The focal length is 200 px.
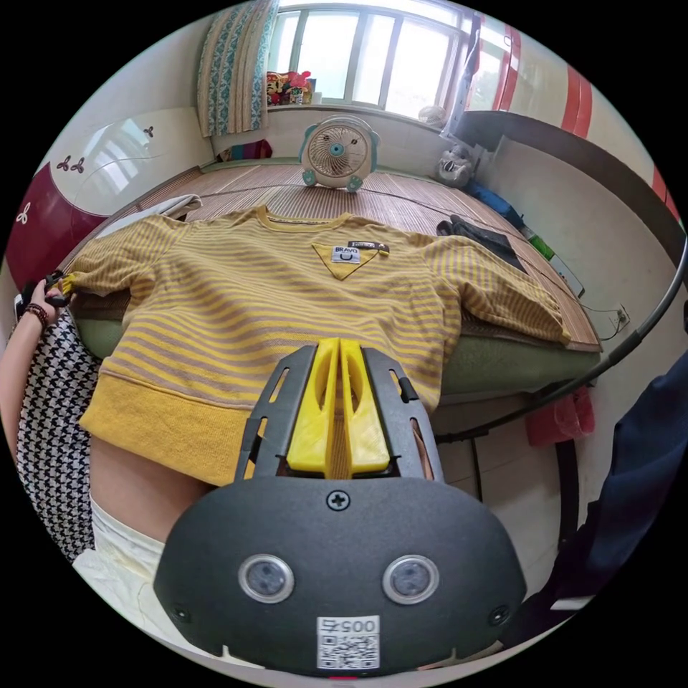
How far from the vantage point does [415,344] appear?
298mm

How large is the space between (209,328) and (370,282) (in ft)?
0.946

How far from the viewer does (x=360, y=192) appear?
2.337 ft

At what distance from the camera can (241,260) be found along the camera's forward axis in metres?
0.351

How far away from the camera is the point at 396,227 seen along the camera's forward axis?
1.762 feet

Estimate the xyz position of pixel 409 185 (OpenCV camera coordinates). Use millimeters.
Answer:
(381, -982, 956)

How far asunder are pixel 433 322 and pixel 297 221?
450 millimetres

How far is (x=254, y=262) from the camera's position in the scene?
0.351m

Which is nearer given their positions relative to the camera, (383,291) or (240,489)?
(240,489)

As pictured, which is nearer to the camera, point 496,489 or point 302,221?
point 302,221

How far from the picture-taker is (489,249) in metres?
0.481

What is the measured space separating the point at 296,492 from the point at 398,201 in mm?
949

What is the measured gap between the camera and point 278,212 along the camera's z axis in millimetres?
520

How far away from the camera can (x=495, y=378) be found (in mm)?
374

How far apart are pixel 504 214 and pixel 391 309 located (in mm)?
1469

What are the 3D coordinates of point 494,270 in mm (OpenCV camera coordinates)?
(351, -182, 384)

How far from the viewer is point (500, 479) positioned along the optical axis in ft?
2.129

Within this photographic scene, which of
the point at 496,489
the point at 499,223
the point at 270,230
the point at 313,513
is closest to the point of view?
the point at 313,513

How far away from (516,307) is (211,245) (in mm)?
705

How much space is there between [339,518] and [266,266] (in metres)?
0.399

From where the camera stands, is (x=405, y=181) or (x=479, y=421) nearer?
(x=479, y=421)

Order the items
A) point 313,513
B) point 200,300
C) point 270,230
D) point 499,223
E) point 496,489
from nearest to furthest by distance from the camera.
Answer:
point 313,513, point 200,300, point 270,230, point 496,489, point 499,223

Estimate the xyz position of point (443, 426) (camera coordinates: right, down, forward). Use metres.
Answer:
(0.424, 0.345, 0.781)
